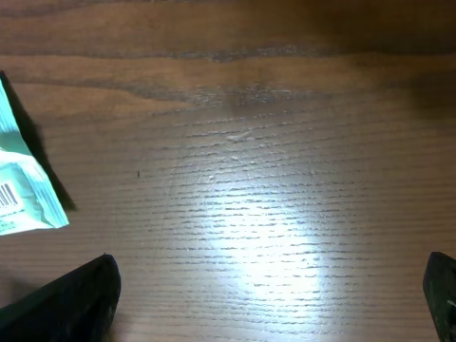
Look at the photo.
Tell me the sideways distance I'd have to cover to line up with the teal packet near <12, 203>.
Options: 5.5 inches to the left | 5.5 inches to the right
5.5 inches to the left

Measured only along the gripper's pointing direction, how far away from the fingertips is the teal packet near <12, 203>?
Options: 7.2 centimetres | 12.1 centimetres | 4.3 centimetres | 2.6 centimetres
7.2 centimetres

